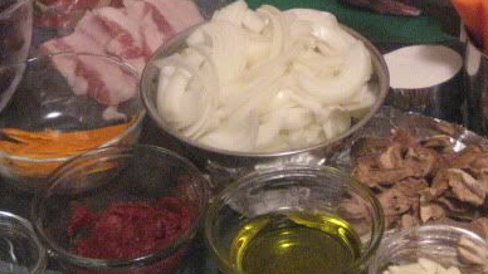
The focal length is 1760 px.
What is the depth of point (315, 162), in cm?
106.4
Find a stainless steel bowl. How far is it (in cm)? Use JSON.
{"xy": [255, 157], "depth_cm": 104.6}
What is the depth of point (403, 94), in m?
1.124
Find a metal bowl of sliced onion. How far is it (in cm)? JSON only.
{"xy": [263, 88], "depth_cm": 106.5}
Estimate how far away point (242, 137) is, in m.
1.054
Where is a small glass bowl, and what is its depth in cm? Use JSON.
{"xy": [294, 239], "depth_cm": 103.9}
